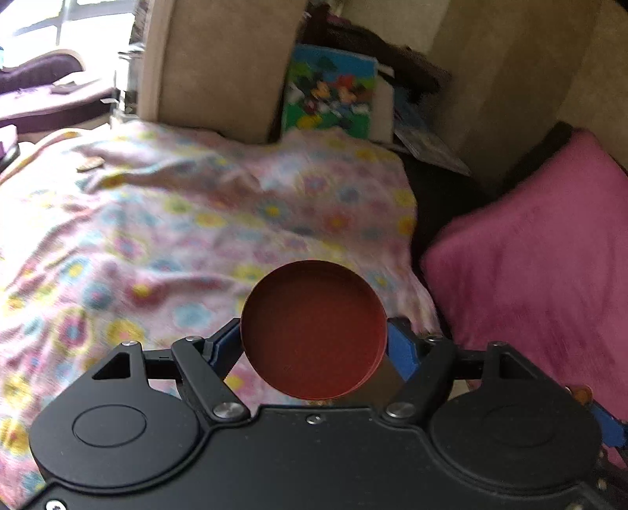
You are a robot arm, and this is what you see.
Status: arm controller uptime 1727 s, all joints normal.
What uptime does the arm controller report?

The arm controller reports an uptime of 1727 s.

Under 30 centimeters from the camera, the colourful puzzle box @ (329, 93)?

No.

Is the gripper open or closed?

Closed around a round red object

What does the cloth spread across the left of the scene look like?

It is a rumpled, pale cloth with a colourful pastel floral pattern.

Depth to the spot @ (220, 66), please. Reply in plain English.

Seen from the camera, the spot @ (220, 66) lies at a depth of 61.1 centimeters.

The round red lid @ (314, 332) — depth? Reply in plain English.

The image puts the round red lid @ (314, 332) at a depth of 14.2 centimeters.

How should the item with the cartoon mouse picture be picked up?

Grip it gently by its edges so the picture isn't bent or scratched.

Kindly provide the distance between the pink pillow @ (529, 274) and the flowered pink bedspread @ (156, 235). Reply in plain English.

The distance of the pink pillow @ (529, 274) from the flowered pink bedspread @ (156, 235) is about 63.1 centimeters.

